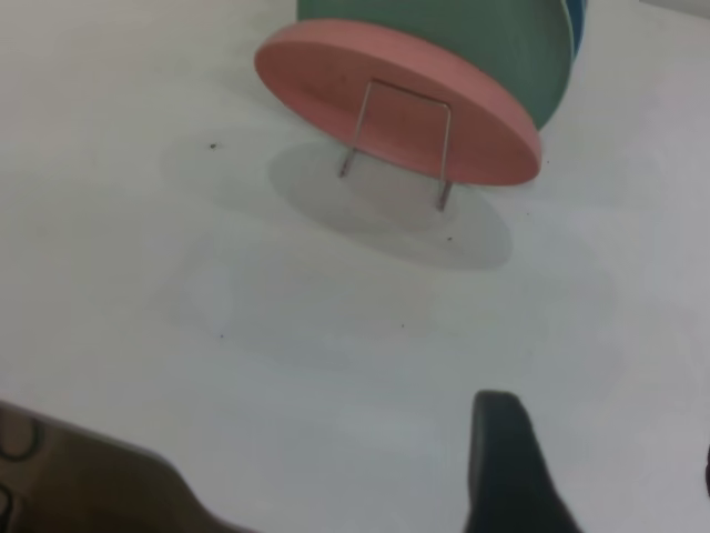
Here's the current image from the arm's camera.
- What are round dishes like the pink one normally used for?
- Serving or holding food.
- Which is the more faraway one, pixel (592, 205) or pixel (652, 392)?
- That would be pixel (592, 205).
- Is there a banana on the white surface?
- No, there isn't.
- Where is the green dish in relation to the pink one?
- The green dish is right behind the pink one.
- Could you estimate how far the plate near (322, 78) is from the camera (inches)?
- Roughly 18.7 inches.
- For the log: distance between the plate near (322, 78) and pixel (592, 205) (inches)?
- roughly 9.5 inches
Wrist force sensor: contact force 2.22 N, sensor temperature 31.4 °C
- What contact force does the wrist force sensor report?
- The wrist force sensor reports a contact force of 2.22 N.
